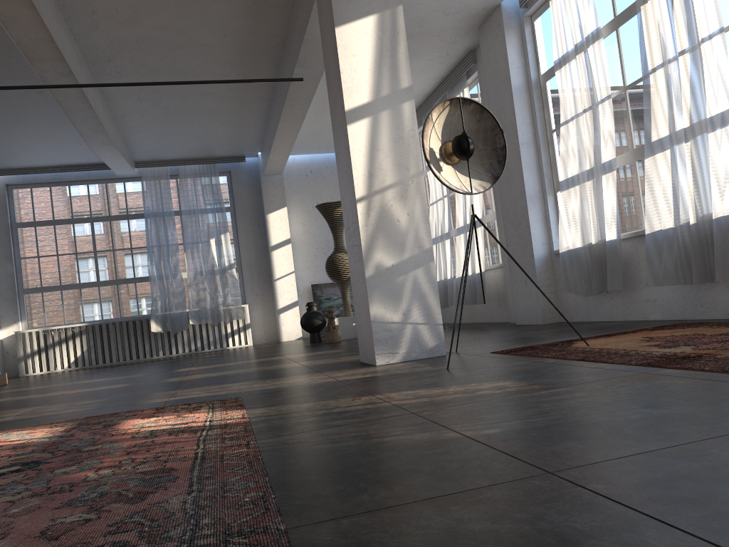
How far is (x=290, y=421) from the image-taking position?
2.74 m

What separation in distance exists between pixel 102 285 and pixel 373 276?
31.3ft

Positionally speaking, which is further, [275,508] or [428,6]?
[428,6]

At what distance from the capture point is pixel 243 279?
13.4 meters

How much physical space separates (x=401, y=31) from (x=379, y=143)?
37.8 inches

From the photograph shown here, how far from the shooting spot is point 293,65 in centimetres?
777

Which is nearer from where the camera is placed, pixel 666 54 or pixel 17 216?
pixel 666 54

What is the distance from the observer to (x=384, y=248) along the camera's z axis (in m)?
4.99

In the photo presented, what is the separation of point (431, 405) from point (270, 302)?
11.2 m

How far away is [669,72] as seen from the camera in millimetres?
5436

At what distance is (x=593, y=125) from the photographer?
660 cm

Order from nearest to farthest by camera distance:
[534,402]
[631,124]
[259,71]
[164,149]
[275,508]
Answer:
[275,508]
[534,402]
[631,124]
[259,71]
[164,149]

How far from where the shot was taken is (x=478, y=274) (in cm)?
946

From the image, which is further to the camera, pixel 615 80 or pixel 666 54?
pixel 615 80

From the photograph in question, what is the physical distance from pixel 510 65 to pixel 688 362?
5.66 metres

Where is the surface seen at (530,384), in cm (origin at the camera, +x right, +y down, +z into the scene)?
(65, 45, 295)

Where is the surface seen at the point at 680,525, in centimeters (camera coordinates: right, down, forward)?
(50, 41, 110)

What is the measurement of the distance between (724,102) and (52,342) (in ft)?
38.8

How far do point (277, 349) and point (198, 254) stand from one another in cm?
406

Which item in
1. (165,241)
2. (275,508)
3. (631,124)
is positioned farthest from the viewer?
(165,241)

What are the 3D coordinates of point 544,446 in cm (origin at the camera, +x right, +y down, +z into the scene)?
(43, 44, 175)

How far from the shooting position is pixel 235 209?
44.0 feet

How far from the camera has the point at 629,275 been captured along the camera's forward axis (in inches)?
248
